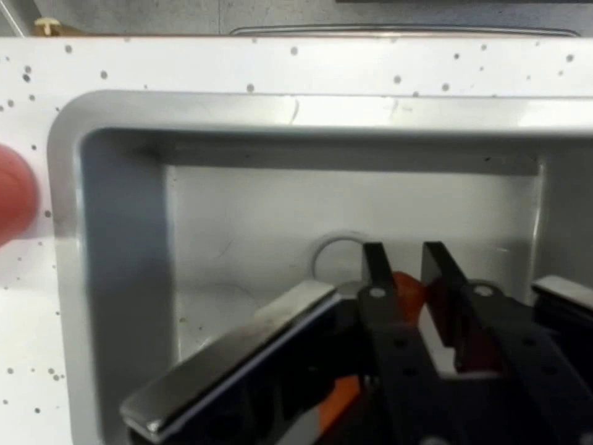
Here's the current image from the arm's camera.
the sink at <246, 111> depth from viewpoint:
179 mm
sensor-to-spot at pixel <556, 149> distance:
208 mm
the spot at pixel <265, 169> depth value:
255 mm
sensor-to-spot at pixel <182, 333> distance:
278 mm
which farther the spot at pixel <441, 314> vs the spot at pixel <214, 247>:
the spot at pixel <214, 247>
